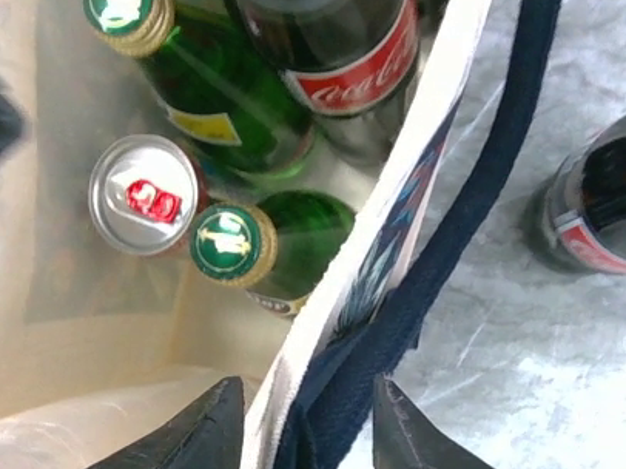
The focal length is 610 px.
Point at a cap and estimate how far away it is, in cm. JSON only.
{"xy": [233, 238], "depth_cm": 19.7}
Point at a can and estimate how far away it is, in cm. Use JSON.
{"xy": [148, 195], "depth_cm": 26.0}
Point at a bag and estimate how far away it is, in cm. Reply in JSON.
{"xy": [3, 352], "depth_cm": 25.3}
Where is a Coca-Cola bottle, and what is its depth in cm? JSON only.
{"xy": [330, 17], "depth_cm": 18.1}
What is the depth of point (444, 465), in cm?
9.0
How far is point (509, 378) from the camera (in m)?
0.365
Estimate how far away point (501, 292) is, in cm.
36.3
